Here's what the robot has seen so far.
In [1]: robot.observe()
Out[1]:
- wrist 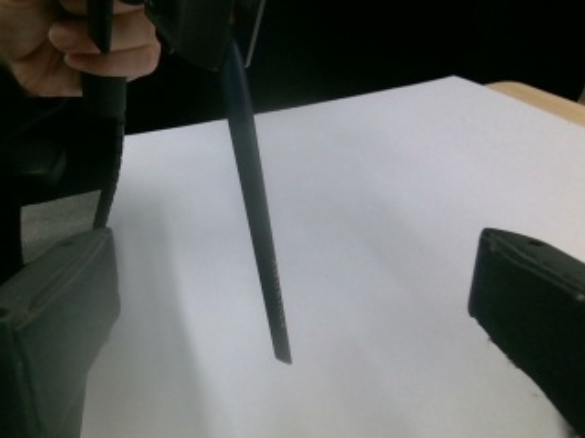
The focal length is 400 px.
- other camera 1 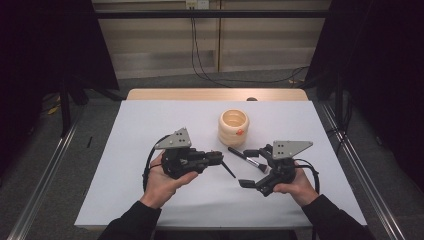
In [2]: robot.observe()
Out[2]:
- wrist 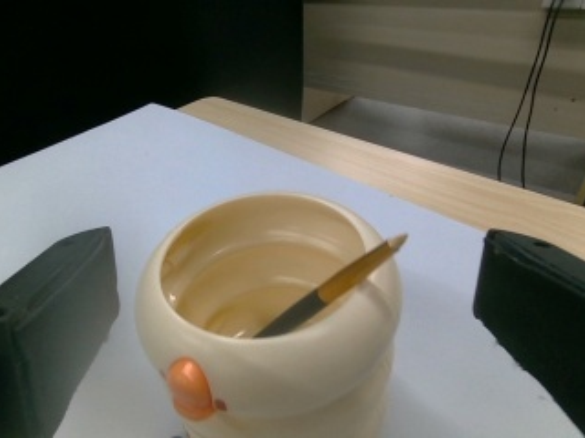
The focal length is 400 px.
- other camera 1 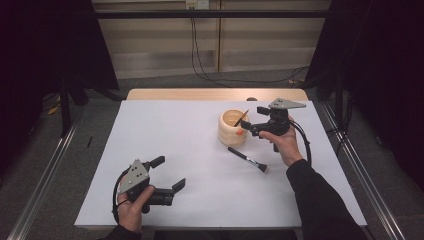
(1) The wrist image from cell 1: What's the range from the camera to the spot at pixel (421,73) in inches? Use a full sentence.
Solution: The spot at pixel (421,73) lies at roughly 37.9 inches from the camera.
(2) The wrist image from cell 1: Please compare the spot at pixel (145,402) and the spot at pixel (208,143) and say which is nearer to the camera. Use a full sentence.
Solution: Of the spot at pixel (145,402) and the spot at pixel (208,143), the lower depth value goes to the spot at pixel (145,402).
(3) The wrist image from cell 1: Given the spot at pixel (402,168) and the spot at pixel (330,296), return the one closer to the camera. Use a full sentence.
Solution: Comparing the spot at pixel (402,168) and the spot at pixel (330,296), the smaller distance from the camera belongs to the spot at pixel (330,296).
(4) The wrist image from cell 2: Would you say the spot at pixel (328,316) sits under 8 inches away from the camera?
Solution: yes
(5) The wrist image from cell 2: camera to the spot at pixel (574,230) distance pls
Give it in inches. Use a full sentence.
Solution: The spot at pixel (574,230) appears at a camera distance of 12.6 inches.
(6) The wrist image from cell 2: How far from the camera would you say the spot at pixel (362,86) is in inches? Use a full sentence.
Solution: Relative to the camera, the spot at pixel (362,86) sits at a depth of 61.6 inches.
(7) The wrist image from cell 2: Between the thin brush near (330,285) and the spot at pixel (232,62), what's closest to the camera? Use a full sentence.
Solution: Of the thin brush near (330,285) and the spot at pixel (232,62), the shallower in depth is the thin brush near (330,285).
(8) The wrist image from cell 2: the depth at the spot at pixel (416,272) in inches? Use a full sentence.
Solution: The distance between the lens and the spot at pixel (416,272) is 10.7 inches.
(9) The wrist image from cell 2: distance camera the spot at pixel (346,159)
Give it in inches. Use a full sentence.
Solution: The distance between the lens and the spot at pixel (346,159) is 17.1 inches.
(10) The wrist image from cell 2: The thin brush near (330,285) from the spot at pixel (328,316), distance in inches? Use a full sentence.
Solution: The Euclidean distance from the thin brush near (330,285) to the spot at pixel (328,316) measures 0.5 inches.
